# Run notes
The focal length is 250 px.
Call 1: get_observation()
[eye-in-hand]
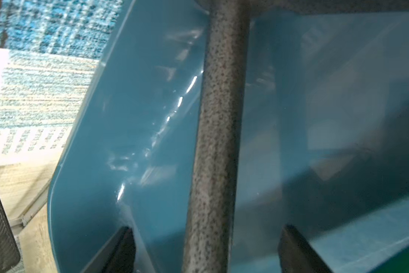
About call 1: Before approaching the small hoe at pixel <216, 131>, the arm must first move 0.1 inches right and 1.0 inches up.
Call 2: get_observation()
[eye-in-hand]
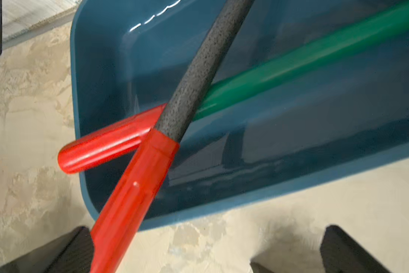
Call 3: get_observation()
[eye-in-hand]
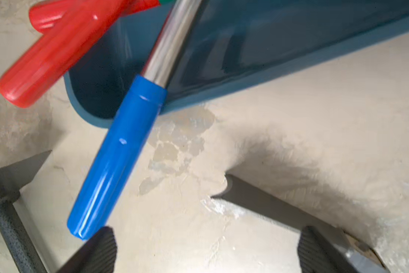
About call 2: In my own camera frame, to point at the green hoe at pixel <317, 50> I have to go up.
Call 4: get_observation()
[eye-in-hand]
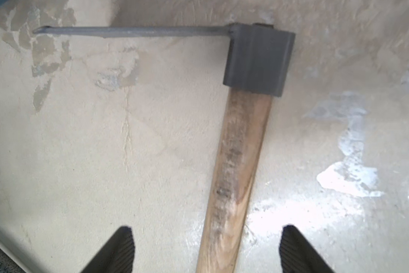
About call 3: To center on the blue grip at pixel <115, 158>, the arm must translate left.
